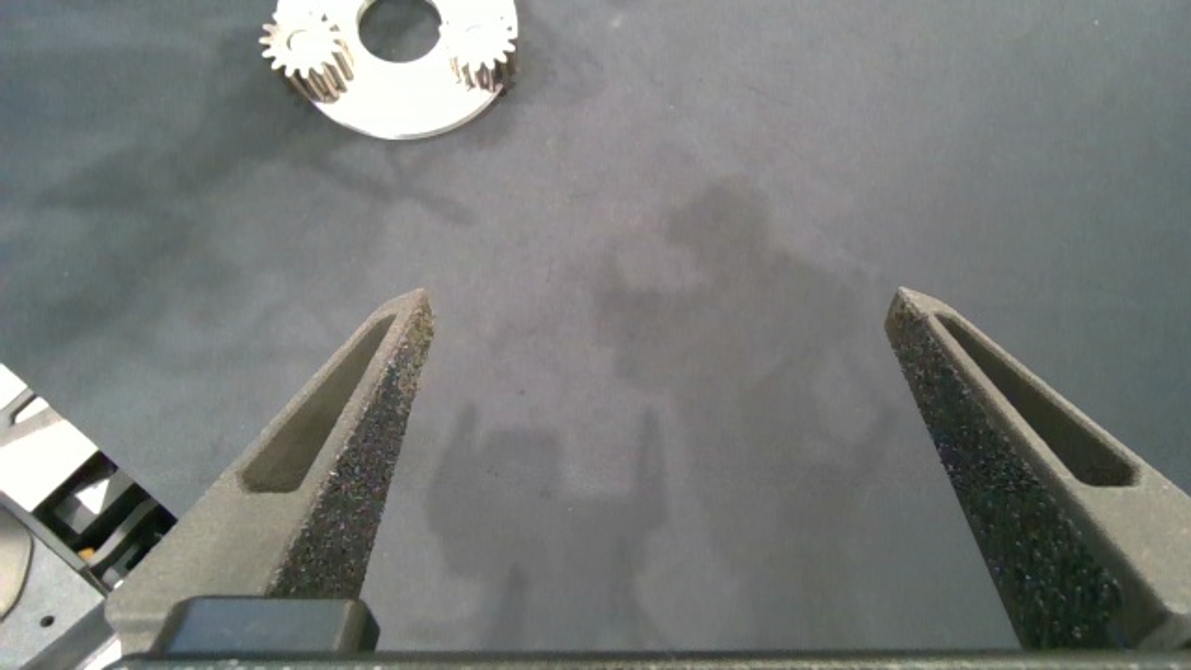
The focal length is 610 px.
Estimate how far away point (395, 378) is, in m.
0.104
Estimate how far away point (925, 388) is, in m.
0.111
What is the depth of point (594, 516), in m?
0.338
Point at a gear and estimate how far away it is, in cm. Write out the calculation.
Location: (481, 40)
Edges: (449, 53), (516, 53)
Apparent size = 516 - 449 = 67 px
Real size ≈ 3.9 cm
Distance = focal length × real size / apparent size = 610 × 3.9 / 67 = 35.5 cm
